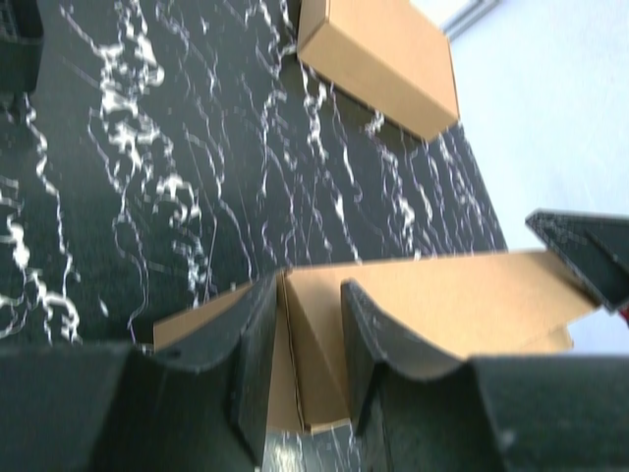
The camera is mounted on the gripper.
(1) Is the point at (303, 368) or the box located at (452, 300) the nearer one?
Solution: point at (303, 368)
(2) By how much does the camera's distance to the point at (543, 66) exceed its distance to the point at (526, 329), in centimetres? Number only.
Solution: 46.2
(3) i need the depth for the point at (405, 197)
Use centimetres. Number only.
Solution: 53.4
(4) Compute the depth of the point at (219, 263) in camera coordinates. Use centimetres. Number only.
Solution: 33.3
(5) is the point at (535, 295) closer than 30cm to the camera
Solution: Yes
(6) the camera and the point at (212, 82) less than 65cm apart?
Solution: Yes
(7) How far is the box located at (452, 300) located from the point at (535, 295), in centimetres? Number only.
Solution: 7.9
